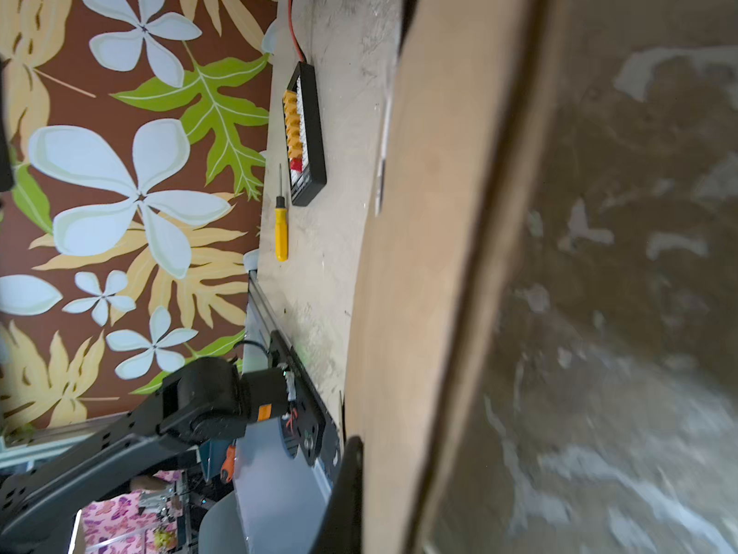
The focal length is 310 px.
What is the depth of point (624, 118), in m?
0.123
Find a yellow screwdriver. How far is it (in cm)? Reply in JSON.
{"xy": [280, 199], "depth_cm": 44.8}
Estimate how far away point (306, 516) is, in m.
0.407
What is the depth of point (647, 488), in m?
0.120
